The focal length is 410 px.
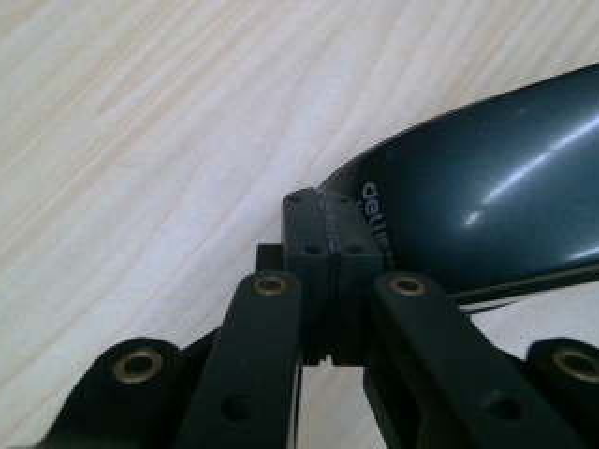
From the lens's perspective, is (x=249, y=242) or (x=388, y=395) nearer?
(x=388, y=395)

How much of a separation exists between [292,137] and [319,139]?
1.0 cm

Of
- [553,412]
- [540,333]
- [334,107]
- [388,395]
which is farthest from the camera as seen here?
[334,107]

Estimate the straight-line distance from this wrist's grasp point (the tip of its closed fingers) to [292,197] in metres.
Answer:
0.013

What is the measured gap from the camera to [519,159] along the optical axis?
86 mm

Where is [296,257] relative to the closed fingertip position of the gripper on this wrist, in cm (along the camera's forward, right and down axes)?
(-2.8, -0.7, 0.5)

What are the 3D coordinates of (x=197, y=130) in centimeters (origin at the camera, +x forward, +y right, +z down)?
(15.7, -4.0, -3.7)

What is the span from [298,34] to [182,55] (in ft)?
0.160

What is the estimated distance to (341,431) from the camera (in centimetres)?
13.0

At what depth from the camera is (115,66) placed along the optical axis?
6.52 inches

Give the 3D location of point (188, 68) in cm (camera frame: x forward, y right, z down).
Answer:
(16.5, -4.6, -6.4)

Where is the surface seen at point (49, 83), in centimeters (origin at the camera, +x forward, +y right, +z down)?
(16.4, -10.4, -5.9)

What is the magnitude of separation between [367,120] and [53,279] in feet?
0.428

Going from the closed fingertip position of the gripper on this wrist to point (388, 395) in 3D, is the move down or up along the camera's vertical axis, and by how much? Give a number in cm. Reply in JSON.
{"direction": "down", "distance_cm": 2.9}

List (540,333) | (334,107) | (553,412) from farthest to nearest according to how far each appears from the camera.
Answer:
(334,107), (540,333), (553,412)

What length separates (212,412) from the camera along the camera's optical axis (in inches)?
1.94

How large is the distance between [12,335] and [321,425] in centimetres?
11.1

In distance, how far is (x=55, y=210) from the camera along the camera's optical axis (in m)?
0.150

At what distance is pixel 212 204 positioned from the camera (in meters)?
0.150

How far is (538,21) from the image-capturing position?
0.167 m

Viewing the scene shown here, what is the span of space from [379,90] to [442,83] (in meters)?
0.025

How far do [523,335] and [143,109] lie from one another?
162mm

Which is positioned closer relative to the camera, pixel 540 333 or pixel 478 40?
pixel 540 333

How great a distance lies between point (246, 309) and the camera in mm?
69

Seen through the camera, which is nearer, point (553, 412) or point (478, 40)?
point (553, 412)

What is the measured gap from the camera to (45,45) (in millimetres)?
169

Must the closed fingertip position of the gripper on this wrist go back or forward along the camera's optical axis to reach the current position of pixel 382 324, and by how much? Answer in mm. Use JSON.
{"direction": "back", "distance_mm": 40}
